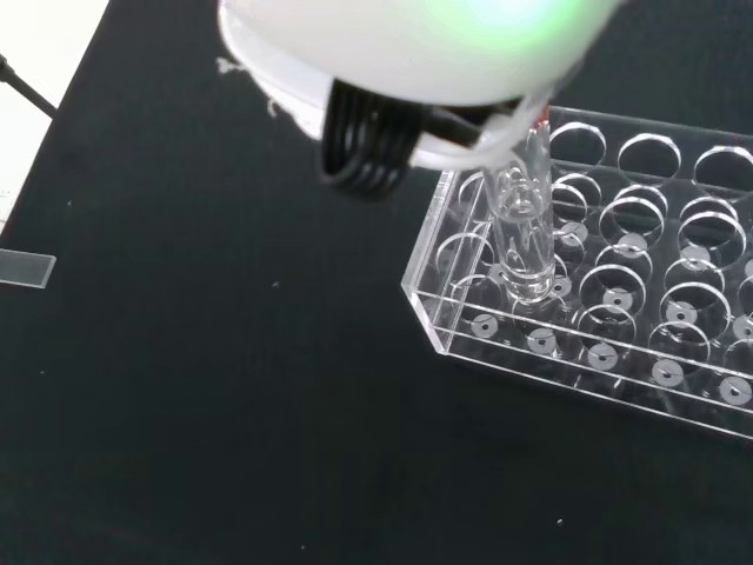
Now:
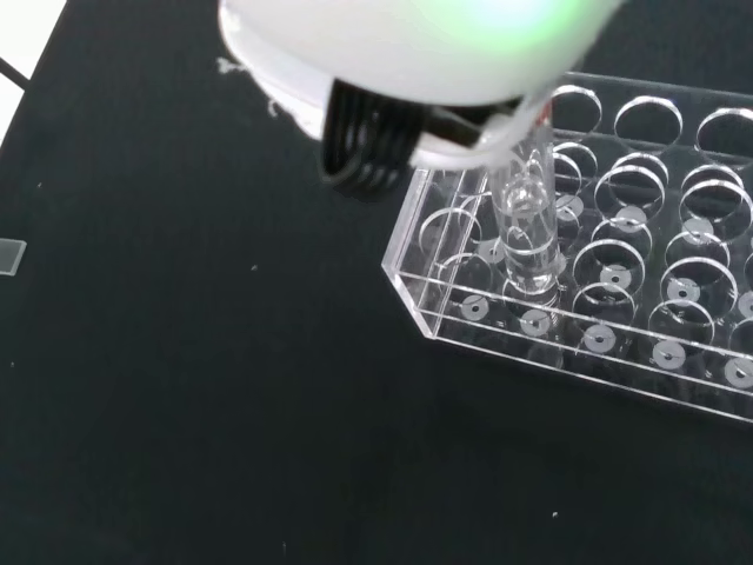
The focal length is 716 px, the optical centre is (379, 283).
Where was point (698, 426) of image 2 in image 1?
[695, 440]
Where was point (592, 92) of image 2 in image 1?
[597, 129]
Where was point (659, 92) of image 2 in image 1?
[659, 130]
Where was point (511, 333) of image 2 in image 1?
[519, 350]
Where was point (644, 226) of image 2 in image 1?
[644, 253]
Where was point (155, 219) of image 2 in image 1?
[181, 238]
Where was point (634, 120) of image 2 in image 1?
[636, 156]
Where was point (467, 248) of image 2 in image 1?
[478, 270]
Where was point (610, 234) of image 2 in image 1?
[613, 260]
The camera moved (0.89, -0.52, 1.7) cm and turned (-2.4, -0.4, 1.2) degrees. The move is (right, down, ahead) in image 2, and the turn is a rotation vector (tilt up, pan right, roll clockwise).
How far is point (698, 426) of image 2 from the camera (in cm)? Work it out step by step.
Same point in image 1: (695, 440)
Lens distortion: small
Corrected for the turn = (695, 440) rotated by (2.4, 0.4, -1.2) degrees = (701, 403)
Parallax in y = 403 - 426 = -23 px
Pixels from centre = 403 - 283 = 120 px
Depth = (focal length · move down - pixels from centre · move ahead) / parallax = (716 · (-0.52) - 120 · 1.7) / (-23) = (-372.32 - 204) / (-23) = -576.32 / (-23) = 25.1 cm
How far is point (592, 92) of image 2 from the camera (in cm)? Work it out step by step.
Same point in image 1: (597, 129)
Lens distortion: small
Corrected for the turn = (597, 129) rotated by (2.4, 0.4, -1.2) degrees = (601, 92)
Parallax in x = 601 - 592 = 9 px, too small to triangulate
Estimated depth ≈ 30.6 cm
